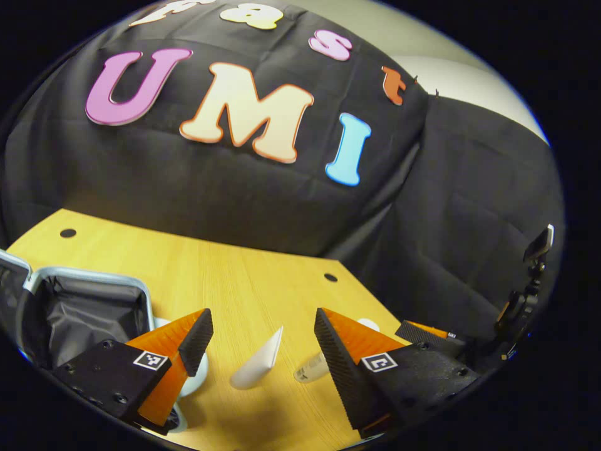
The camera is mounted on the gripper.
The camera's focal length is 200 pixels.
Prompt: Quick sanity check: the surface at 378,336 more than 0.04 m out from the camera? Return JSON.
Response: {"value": true}

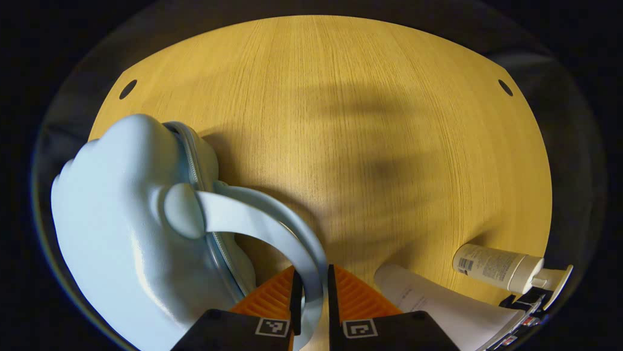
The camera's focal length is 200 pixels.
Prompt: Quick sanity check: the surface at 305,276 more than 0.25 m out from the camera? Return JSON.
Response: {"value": false}

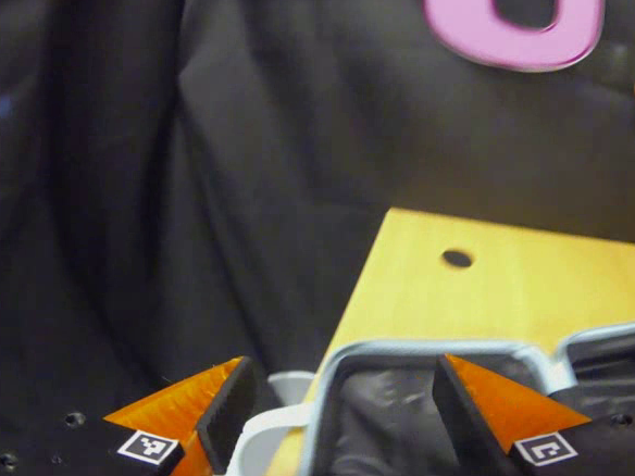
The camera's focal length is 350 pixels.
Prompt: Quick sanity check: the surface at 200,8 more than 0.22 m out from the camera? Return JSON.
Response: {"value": true}

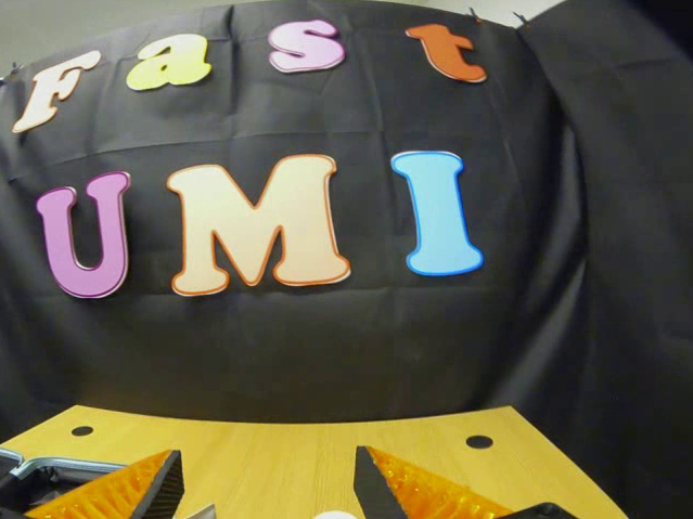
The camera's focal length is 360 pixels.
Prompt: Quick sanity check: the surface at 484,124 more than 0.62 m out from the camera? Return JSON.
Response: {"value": true}

